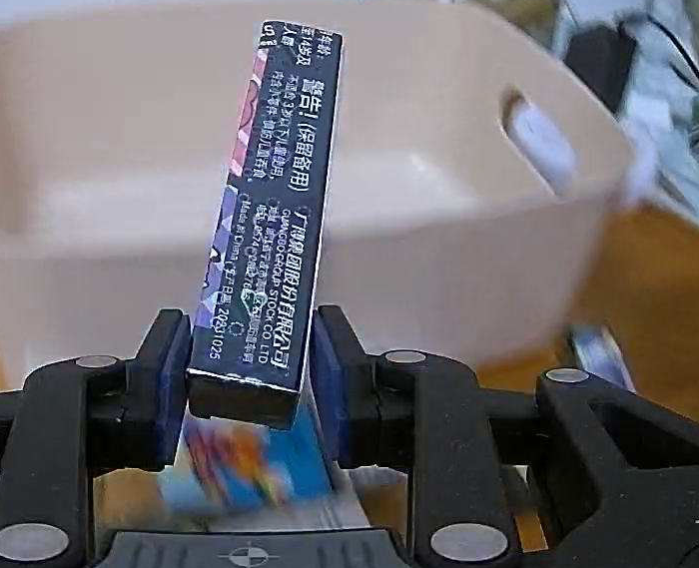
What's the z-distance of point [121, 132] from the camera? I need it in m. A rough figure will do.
0.41 m
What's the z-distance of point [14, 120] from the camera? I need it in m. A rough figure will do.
0.37 m
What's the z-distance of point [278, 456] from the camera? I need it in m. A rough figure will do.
0.29 m
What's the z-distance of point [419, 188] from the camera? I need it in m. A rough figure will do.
0.47 m
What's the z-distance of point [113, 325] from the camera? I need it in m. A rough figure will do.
0.25 m
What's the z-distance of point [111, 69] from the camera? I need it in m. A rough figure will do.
0.38 m
